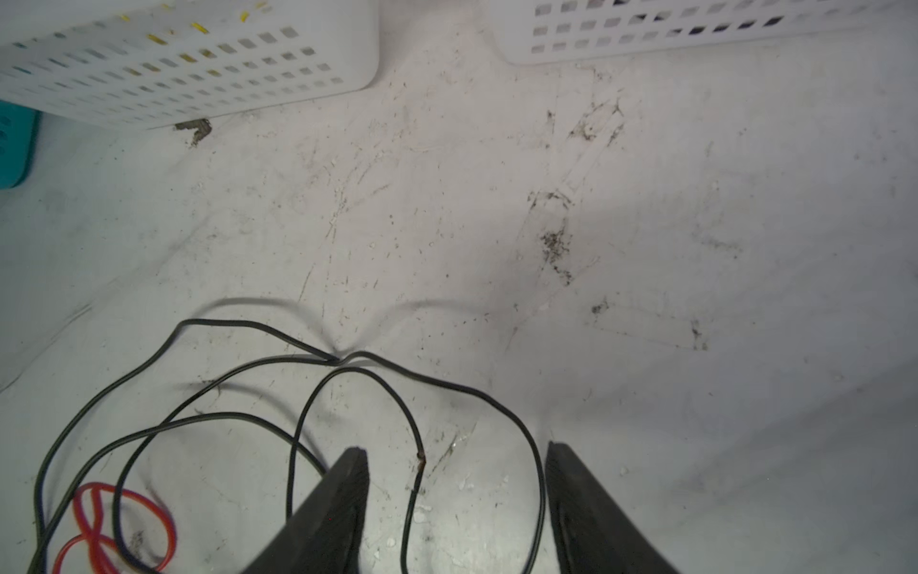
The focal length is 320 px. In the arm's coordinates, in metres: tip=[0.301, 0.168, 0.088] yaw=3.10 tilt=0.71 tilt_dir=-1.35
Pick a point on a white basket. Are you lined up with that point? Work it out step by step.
White basket: pixel (205, 58)
Where the gripper would land if lowered vertically: (479, 417)
Error right in the image ≈ -0.113 m
Error up in the image ≈ 0.152 m
Image right, in the arm's axes = (cos(yaw), sin(yaw)) = (cos(3.10), sin(3.10)) = (-0.999, 0.042)
Image up, in the arm's axes = (-sin(yaw), cos(yaw)) = (-0.042, -0.999)
Move = error right × image right + error up × image up = -0.113 × (-0.999, 0.042) + 0.152 × (-0.042, -0.999) = (0.107, -0.157) m
New position = tip + move = (0.301, 0.168) + (0.107, -0.157) = (0.408, 0.011) m
Length of the move = √(0.107² + (-0.157)²) = 0.190 m
Lined up (within 0.02 m)? 0.190 ≥ 0.02, so no
